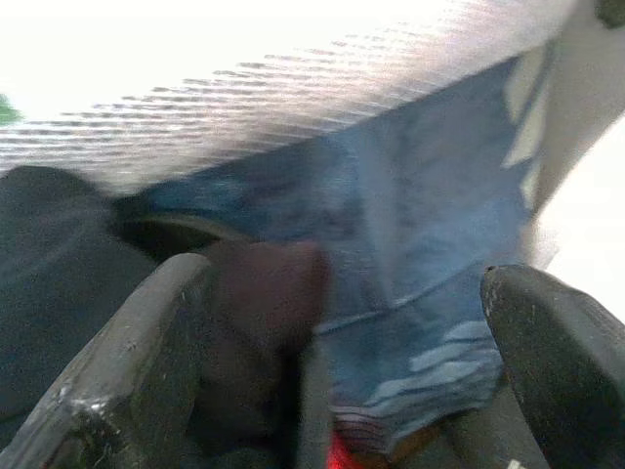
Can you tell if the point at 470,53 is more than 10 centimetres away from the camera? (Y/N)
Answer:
Y.
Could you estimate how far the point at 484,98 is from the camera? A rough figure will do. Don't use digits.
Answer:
Thirty-four centimetres.
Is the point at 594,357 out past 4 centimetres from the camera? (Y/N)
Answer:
Y.
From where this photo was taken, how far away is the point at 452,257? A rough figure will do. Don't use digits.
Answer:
Forty-one centimetres.
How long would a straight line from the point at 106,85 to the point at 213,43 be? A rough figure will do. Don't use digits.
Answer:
Five centimetres.
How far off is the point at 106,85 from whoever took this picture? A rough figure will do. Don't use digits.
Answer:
Eighteen centimetres.
